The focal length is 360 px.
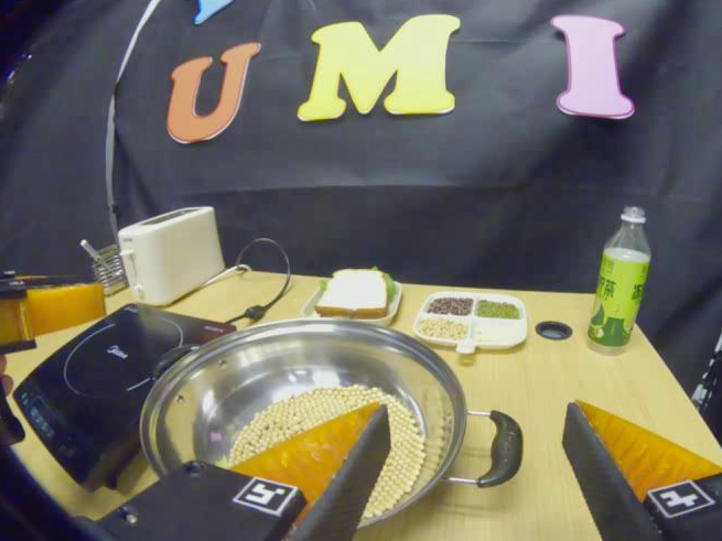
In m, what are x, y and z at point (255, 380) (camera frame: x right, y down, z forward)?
(-0.120, 0.127, 0.353)

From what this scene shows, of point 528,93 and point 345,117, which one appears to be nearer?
point 528,93

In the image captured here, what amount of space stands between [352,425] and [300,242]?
77.2 centimetres

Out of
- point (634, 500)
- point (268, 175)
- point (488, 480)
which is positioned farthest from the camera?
point (268, 175)

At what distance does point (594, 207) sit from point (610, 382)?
48.4 cm

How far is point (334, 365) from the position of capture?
0.37 metres

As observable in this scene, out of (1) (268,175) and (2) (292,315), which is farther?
(1) (268,175)

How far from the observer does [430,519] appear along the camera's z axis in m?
0.21

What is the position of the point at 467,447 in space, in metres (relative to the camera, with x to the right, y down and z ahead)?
(0.085, 0.184, 0.277)

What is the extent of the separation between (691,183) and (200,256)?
3.578 feet

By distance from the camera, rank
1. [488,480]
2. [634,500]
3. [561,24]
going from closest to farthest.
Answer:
1. [634,500]
2. [488,480]
3. [561,24]

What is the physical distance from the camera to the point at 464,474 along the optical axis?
24.6cm

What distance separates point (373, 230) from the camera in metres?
0.81

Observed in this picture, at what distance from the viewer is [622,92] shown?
0.52 meters

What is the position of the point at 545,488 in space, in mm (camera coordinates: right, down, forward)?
(130, 204, 209)

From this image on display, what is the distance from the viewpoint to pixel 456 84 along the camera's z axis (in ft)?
2.15

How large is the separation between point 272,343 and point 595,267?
68.3 centimetres

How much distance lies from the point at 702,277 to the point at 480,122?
0.67 m

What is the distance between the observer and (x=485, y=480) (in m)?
0.17

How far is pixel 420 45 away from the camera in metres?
0.66

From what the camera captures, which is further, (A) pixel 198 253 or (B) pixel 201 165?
(B) pixel 201 165

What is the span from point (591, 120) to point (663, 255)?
384mm

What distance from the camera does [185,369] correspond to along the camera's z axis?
1.067 feet
